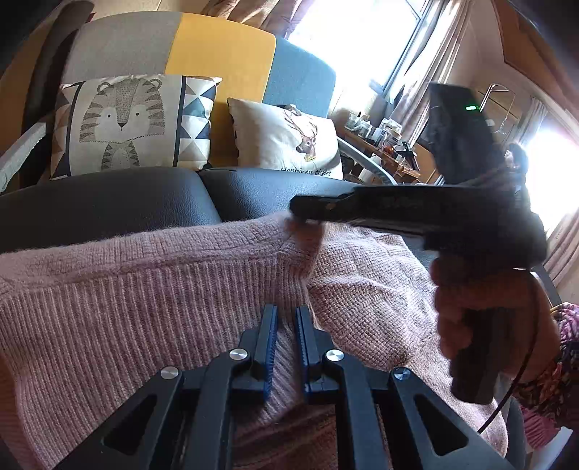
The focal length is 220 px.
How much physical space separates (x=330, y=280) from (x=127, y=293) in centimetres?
13.4

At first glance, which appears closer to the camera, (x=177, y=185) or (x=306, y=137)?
(x=177, y=185)

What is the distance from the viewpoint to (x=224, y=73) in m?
0.547

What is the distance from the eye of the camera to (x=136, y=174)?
20.2 cm

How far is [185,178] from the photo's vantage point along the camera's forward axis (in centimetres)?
23.1

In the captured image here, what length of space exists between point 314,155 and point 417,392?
0.831 meters

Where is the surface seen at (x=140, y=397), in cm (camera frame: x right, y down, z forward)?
(-5.0, 5.0, 5.1)

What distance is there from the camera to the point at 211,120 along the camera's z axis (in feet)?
1.992

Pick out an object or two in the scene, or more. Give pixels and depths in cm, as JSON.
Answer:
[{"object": "pink sweater", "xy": [152, 288], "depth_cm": 9.9}]

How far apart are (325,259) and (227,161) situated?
672mm

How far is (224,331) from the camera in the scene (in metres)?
0.107

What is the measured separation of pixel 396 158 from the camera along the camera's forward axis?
1169 millimetres

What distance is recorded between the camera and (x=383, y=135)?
118.0 cm

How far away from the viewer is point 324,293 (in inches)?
5.96

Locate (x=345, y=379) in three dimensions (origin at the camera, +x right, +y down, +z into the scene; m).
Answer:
(0.020, 0.043, 0.063)

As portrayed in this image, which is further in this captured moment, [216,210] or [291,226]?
[216,210]

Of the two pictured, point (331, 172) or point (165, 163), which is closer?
point (165, 163)

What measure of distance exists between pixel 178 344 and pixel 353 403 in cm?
8.5
